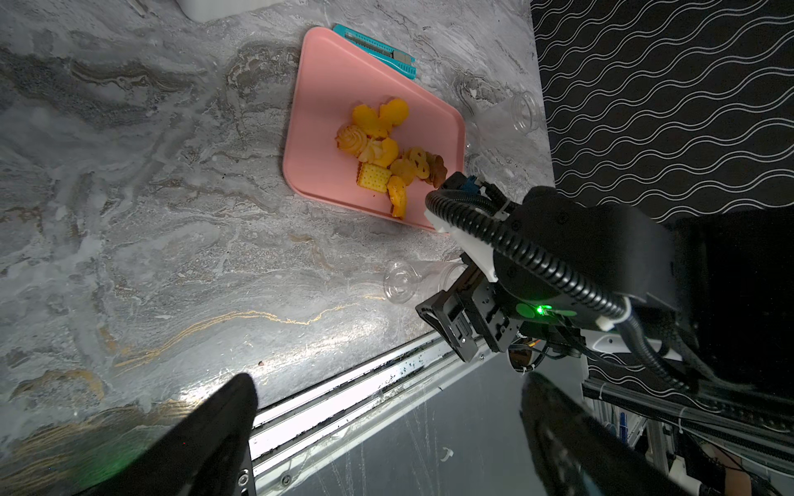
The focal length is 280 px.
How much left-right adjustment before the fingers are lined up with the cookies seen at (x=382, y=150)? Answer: 11 millimeters to the left.
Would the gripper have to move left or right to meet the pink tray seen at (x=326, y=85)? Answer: Left.
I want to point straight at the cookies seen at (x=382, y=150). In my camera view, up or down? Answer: Up.
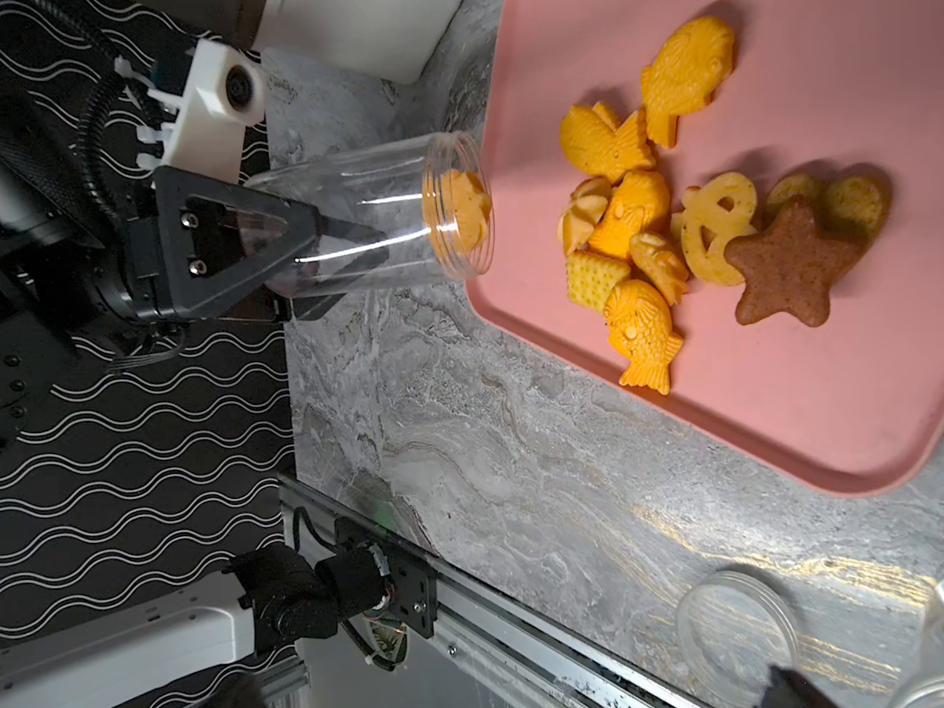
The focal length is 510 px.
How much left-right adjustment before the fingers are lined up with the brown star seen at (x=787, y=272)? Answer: 111 millimeters to the right.
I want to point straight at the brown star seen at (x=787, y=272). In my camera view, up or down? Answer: Up.
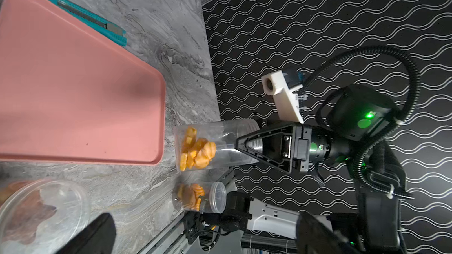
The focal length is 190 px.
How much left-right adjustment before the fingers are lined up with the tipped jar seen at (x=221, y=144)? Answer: 22 millimeters to the right.
